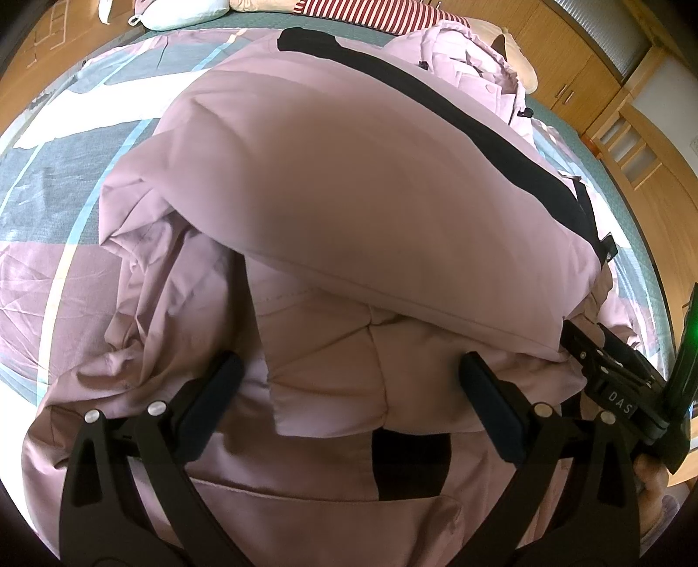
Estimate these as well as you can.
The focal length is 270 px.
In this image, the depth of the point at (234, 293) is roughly 4.2 inches.
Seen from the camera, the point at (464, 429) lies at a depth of 3.9 inches.
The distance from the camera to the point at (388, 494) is 3.3 inches.
